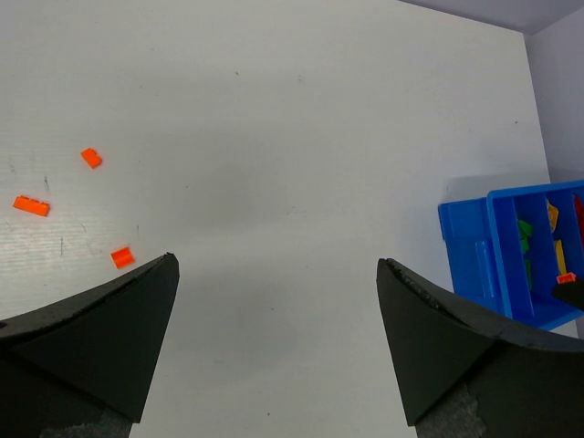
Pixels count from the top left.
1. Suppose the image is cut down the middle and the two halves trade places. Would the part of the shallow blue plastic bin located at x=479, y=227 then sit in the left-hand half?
yes
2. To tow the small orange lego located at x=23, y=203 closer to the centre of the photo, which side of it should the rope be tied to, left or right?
right
